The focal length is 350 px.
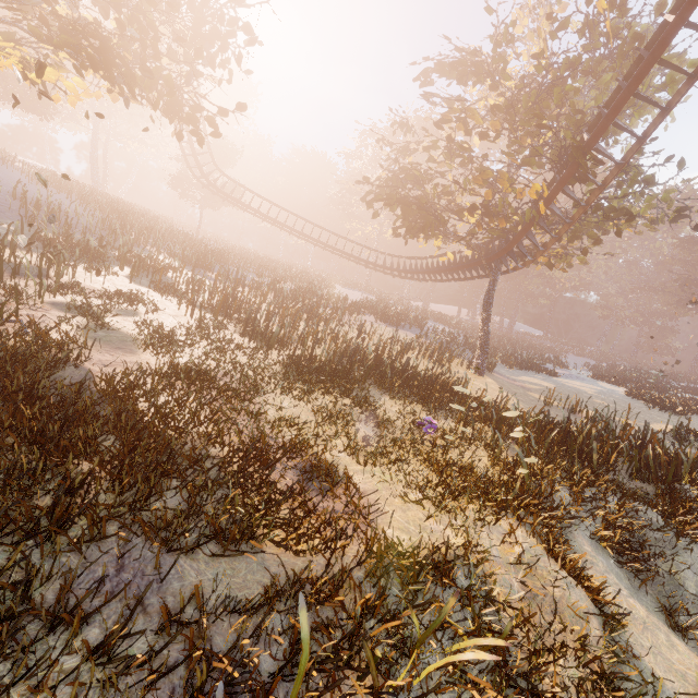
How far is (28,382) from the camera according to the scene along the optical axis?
591 cm

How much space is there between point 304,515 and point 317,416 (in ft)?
10.6

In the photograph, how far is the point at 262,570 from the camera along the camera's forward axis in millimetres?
4117

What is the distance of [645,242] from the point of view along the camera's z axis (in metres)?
70.1

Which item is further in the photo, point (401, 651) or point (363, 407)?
point (363, 407)

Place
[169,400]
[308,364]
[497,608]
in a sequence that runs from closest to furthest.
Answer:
[497,608]
[169,400]
[308,364]

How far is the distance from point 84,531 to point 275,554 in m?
2.03

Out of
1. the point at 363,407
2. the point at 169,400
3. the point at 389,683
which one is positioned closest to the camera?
the point at 389,683

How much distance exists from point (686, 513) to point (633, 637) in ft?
15.8

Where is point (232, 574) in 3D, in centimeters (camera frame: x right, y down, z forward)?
(-129, 251, 389)

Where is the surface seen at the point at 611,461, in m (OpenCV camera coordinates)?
(8.16, 3.51, 10.85)

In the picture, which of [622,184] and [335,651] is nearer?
[335,651]

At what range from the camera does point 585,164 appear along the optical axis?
13.1 metres

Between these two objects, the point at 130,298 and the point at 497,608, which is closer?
the point at 497,608

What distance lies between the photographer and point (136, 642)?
9.61 feet

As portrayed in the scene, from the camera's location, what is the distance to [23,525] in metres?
3.25

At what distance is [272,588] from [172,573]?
3.51 ft

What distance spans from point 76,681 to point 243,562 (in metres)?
1.99

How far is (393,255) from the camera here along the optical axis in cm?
3469

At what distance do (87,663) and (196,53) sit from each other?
436 inches

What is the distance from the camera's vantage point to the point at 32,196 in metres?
20.2

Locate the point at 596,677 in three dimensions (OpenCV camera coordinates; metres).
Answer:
(2.93, 3.90, 4.14)

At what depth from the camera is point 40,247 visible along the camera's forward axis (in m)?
13.6
